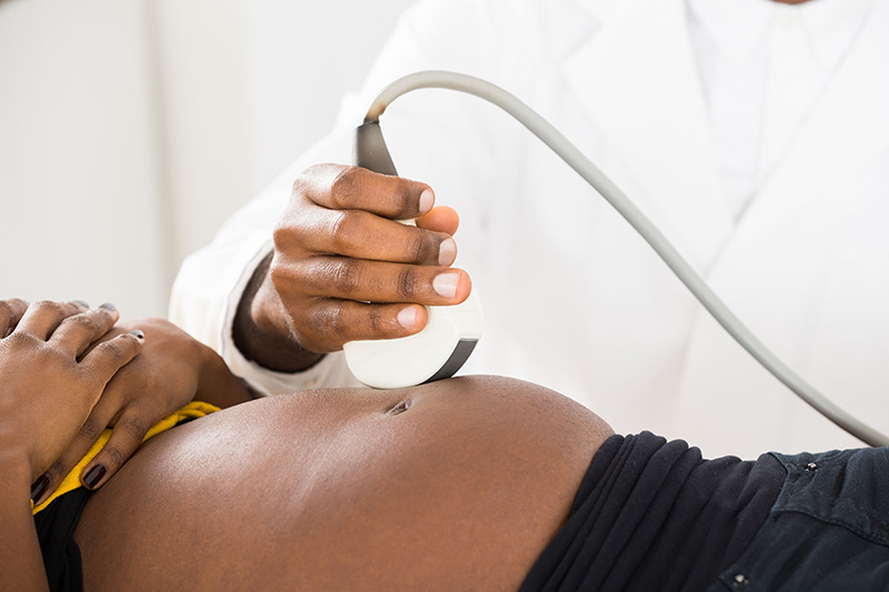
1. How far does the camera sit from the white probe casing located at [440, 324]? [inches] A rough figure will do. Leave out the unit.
22
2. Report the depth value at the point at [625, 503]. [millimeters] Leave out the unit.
495
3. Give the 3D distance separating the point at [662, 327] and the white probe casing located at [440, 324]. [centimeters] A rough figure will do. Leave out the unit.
29
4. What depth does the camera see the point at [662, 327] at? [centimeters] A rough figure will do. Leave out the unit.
80
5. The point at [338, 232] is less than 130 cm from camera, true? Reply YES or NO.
YES
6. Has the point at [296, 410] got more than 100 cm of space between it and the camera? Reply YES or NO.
NO
